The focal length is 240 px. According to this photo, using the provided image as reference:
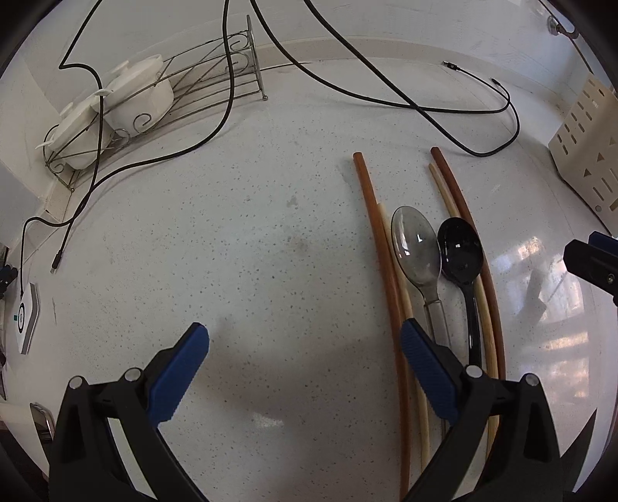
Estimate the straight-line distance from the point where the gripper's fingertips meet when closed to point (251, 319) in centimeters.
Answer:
3.1

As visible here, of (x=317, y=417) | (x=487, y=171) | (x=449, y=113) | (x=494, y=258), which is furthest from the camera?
(x=449, y=113)

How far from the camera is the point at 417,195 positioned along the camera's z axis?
6.05 inches

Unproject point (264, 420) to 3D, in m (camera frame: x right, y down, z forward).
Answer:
(-0.023, 0.090, 0.109)

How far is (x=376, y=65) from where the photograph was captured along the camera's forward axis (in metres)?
0.238

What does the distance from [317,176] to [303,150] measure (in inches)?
1.23

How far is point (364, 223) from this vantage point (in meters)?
0.148

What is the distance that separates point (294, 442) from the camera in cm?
10.3

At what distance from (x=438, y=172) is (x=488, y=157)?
0.080 metres

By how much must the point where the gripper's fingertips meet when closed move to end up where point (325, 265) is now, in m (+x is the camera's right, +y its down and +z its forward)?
(0.012, -0.031, 0.009)

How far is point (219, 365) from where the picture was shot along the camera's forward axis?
0.122 m

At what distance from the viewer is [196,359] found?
0.092m

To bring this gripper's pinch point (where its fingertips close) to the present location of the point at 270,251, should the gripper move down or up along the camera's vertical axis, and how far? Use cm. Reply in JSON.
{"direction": "up", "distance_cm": 4.0}

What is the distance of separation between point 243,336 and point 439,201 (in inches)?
6.36

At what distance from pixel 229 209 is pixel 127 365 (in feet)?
0.456

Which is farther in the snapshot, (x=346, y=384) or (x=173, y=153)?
(x=173, y=153)

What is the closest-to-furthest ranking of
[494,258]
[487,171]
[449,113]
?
[494,258]
[487,171]
[449,113]

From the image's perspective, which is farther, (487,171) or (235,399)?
(487,171)

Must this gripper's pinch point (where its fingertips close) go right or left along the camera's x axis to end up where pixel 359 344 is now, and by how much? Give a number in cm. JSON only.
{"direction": "right", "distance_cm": 2.9}

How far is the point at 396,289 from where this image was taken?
127mm

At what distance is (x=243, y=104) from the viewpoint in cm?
21.2

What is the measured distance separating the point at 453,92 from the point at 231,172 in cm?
30.4

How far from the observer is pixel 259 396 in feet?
0.376

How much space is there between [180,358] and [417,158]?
0.677 ft

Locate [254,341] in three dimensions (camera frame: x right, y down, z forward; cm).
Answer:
(-2.9, 4.7, 12.6)

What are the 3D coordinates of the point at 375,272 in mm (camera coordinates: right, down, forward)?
(41, 8, 136)

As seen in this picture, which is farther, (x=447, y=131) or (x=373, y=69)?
(x=447, y=131)
